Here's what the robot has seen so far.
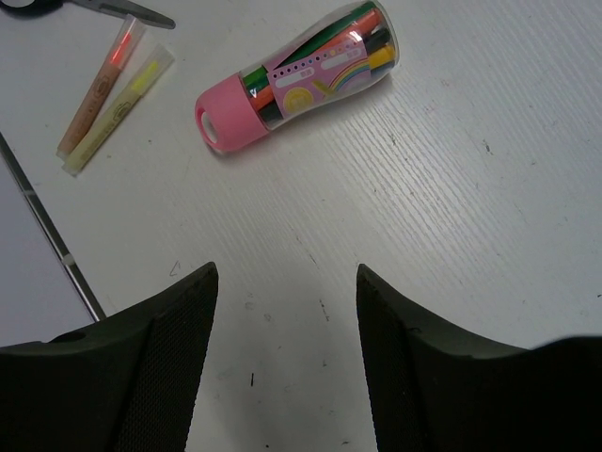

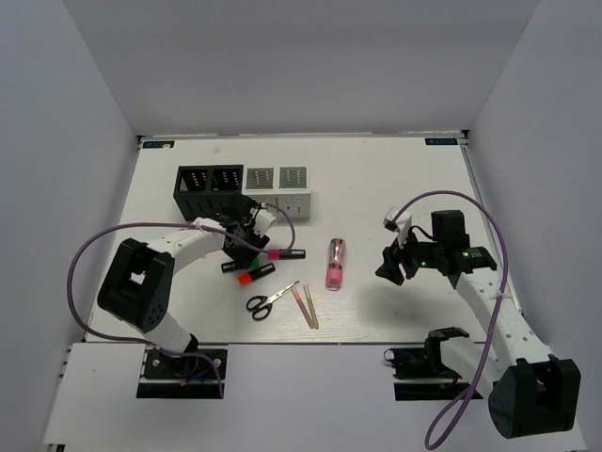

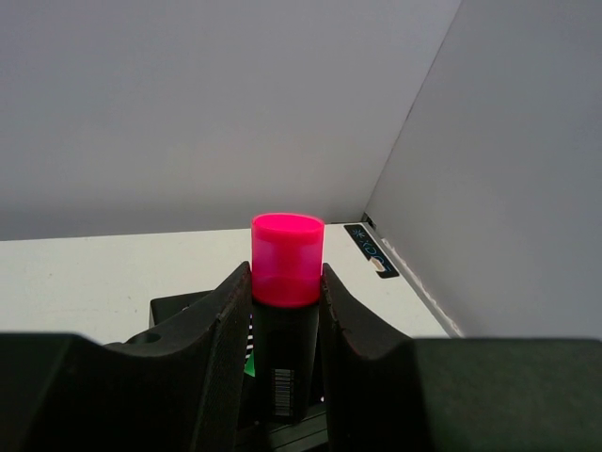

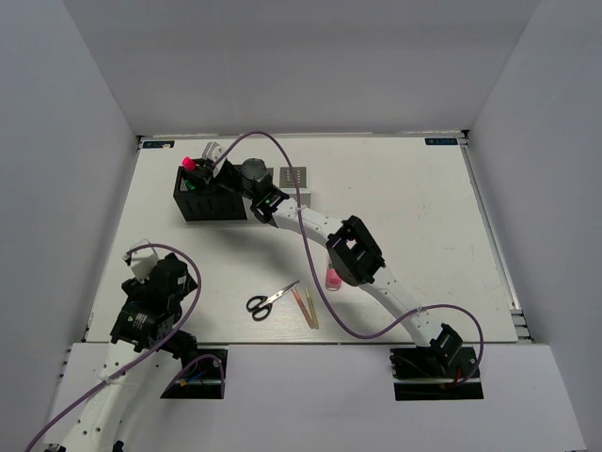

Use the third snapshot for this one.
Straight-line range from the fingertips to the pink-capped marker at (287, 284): 20 millimeters.
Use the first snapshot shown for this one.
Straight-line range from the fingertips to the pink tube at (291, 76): 130 millimeters.
